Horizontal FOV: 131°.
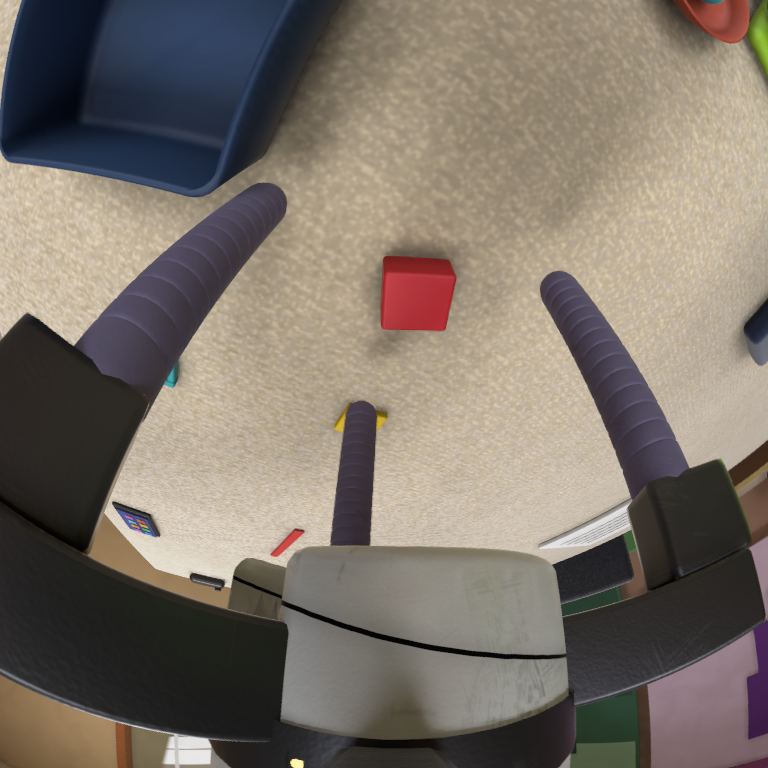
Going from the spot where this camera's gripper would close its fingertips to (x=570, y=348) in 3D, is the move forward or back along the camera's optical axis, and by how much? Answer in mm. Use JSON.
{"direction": "back", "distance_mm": 39}

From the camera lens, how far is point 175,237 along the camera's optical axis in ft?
0.43

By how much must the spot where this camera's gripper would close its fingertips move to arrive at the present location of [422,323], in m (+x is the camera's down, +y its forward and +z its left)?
(0.004, 0.020, -0.012)

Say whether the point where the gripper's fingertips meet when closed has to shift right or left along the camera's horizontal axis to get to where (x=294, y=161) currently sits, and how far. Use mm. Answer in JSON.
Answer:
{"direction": "left", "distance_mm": 42}

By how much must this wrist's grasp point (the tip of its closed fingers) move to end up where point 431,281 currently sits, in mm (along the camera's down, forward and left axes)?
(-11, 3, -15)

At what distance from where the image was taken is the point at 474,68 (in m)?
0.08

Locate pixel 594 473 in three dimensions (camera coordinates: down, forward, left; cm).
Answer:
(11.0, 34.9, -25.9)

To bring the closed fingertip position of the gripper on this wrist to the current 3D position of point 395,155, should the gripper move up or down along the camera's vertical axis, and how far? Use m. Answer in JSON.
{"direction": "up", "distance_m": 0.059}

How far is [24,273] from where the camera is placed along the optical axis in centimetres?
12.2

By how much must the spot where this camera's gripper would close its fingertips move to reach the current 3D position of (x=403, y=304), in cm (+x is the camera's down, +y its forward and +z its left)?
(-0.3, 1.2, -0.3)

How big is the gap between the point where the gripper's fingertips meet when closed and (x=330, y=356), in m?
0.07

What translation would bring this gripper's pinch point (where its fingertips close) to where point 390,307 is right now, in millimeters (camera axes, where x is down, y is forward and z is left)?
(-2, 13, 3)

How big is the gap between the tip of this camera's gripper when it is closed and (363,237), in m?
0.04

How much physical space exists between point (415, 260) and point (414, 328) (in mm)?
33

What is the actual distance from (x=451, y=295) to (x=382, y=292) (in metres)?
0.03

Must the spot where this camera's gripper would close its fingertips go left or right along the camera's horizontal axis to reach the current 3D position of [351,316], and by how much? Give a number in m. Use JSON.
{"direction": "left", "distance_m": 0.023}

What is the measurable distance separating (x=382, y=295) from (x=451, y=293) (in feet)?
0.10

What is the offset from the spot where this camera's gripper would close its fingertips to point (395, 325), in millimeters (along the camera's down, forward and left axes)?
(5, 20, 0)

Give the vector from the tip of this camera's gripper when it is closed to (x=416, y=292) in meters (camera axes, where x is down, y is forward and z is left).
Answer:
(-0.007, 0.007, -0.008)

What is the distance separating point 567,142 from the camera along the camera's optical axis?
103 millimetres
